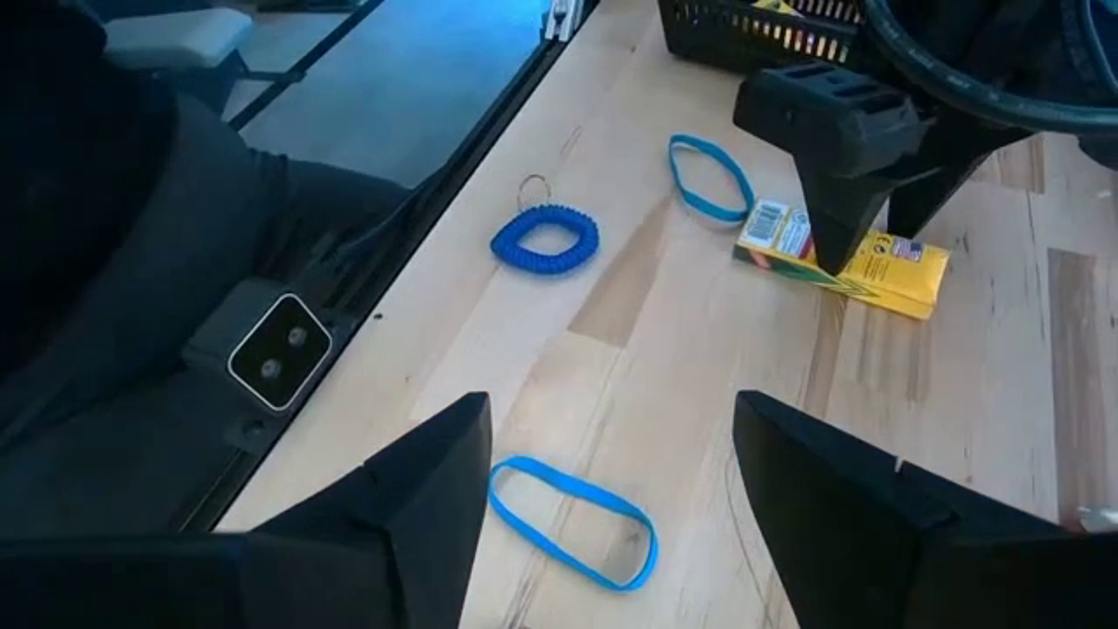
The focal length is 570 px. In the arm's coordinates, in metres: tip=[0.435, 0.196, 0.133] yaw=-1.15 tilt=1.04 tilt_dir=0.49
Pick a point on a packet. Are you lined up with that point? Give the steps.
Packet: pixel (883, 271)
Going straight down, the gripper lands at: (640, 583)
Error right in the image ≈ 0.125 m
Error up in the image ≈ 0.132 m
Image right, in the arm's axes = (cos(yaw), sin(yaw)) = (cos(-1.15), sin(-1.15)) = (0.408, -0.913)
Image up, in the arm's axes = (-sin(yaw), cos(yaw)) = (0.913, 0.408)
Move = error right × image right + error up × image up = 0.125 × (0.408, -0.913) + 0.132 × (0.913, 0.408) = (0.172, -0.060) m
Goal = tip + move = (0.435, 0.196) + (0.172, -0.060) = (0.607, 0.136) m
Distance to move = √(0.172² + (-0.060)²) = 0.182 m
Lined up (within 0.02 m)? 0.182 ≥ 0.02, so no
